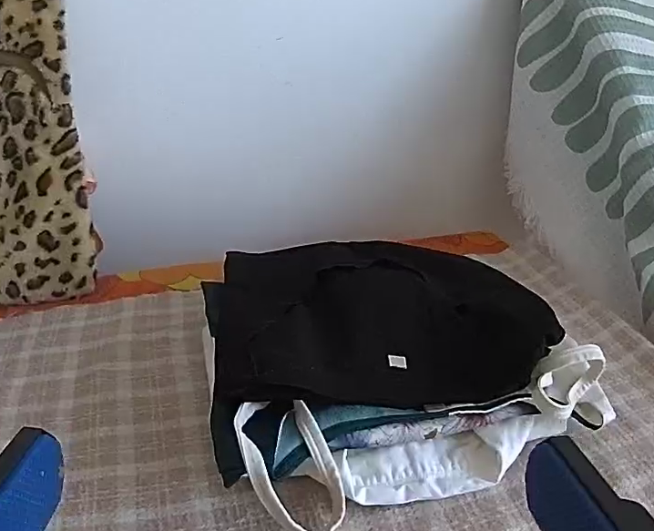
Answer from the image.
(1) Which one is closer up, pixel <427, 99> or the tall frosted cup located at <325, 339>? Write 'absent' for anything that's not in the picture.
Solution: absent
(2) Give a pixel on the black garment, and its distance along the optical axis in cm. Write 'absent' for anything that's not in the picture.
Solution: <379, 322>, 38.6 centimeters
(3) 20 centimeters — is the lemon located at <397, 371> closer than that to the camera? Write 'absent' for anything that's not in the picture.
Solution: absent
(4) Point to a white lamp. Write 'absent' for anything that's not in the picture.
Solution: absent
